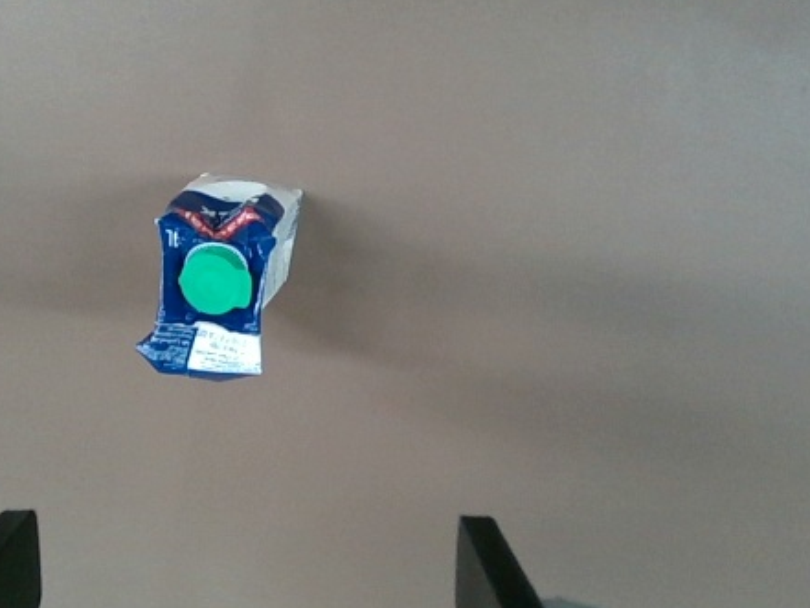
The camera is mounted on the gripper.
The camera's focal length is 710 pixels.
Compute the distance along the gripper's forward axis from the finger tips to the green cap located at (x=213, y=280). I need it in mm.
Approx. 161 mm

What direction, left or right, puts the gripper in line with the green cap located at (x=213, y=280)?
Left

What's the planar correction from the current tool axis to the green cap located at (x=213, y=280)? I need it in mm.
27 mm to the left / 39 mm up

